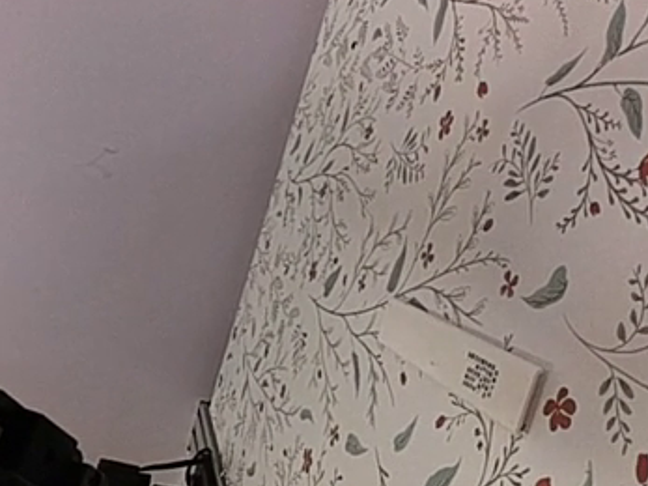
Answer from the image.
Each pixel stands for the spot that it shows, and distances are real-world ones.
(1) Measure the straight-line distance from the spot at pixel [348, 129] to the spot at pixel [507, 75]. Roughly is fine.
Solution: I'd say 239 millimetres.
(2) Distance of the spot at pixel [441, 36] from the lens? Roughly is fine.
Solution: About 402 millimetres.
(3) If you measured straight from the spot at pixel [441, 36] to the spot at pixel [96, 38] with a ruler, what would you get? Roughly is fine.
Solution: Approximately 482 millimetres.
